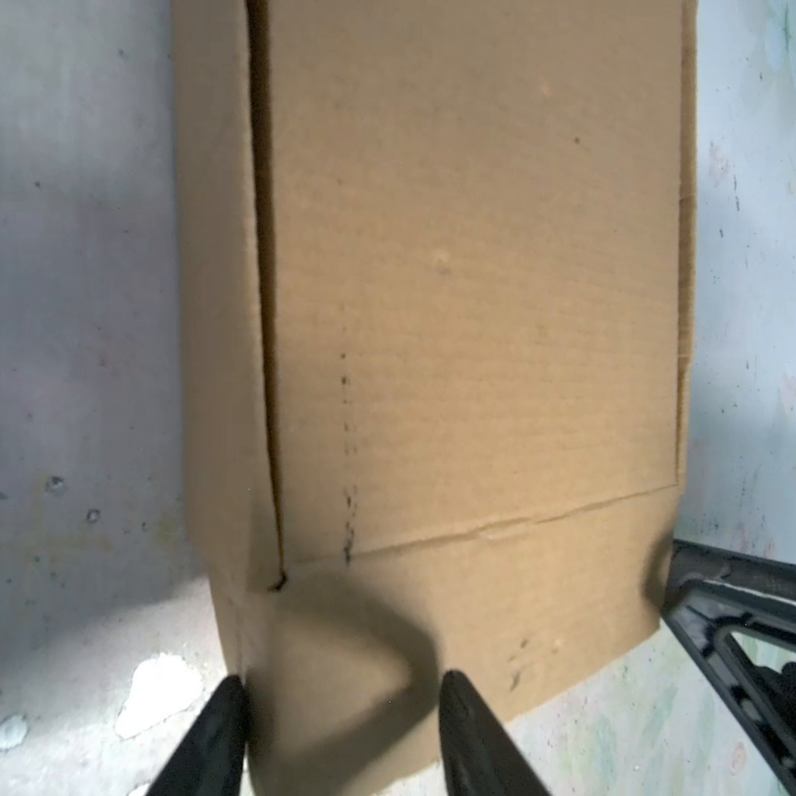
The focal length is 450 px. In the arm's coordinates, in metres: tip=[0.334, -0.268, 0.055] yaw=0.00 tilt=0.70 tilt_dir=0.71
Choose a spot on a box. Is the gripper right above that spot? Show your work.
Box: pixel (467, 276)
Where the gripper would land: (337, 694)
Error right in the image ≈ 0.026 m
Error up in the image ≈ 0.083 m
Image right, in the arm's axes = (cos(yaw), sin(yaw)) = (cos(0.00), sin(0.00)) = (1.000, 0.000)
Image up, in the arm's axes = (-sin(yaw), cos(yaw)) = (0.000, 1.000)
Move = error right × image right + error up × image up = 0.026 × (1.000, 0.000) + 0.083 × (0.000, 1.000) = (0.026, 0.083) m
New position = tip + move = (0.334, -0.268) + (0.026, 0.083) = (0.360, -0.185) m
Distance to move = √(0.026² + 0.083²) = 0.087 m
Lined up (within 0.02 m)? 0.087 ≥ 0.02, so no
